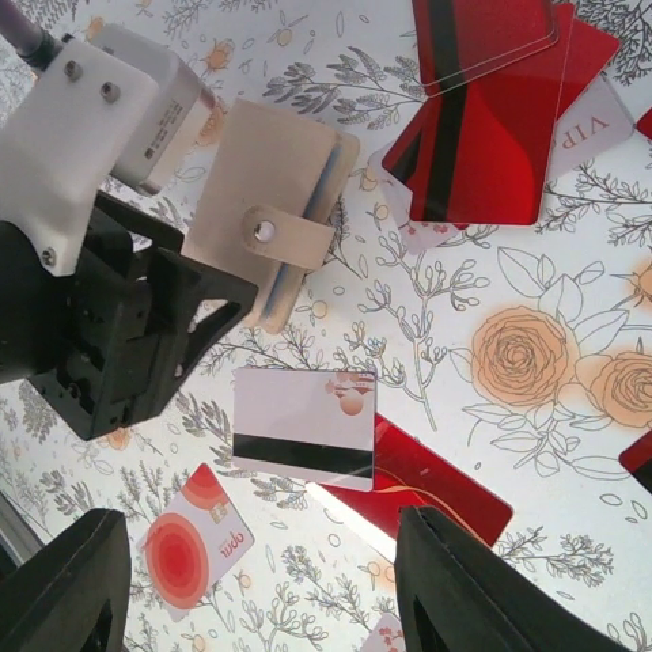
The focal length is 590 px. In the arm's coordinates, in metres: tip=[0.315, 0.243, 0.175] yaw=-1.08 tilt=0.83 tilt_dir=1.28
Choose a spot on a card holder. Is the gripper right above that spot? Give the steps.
Card holder: at (261, 234)
Where the gripper would land: (538, 452)
Offset right in the image: about -0.109 m
Offset up in the image: about 0.098 m
Image right, in the arm's axes = (cos(yaw), sin(yaw)) = (cos(-1.08), sin(-1.08)) = (0.471, -0.882)
Image up, in the arm's axes = (-sin(yaw), cos(yaw)) = (0.882, 0.471)
Move = offset right * image right + offset up * image up = -0.109 * (0.471, -0.882) + 0.098 * (0.882, 0.471) = (0.035, 0.142) m
Goal = tip + move = (0.315, 0.243) + (0.035, 0.142) = (0.350, 0.385) m
Distance to move = sqrt(0.035^2 + 0.142^2) = 0.146 m
Lined up (within 0.02 m)? 0.146 >= 0.02, so no
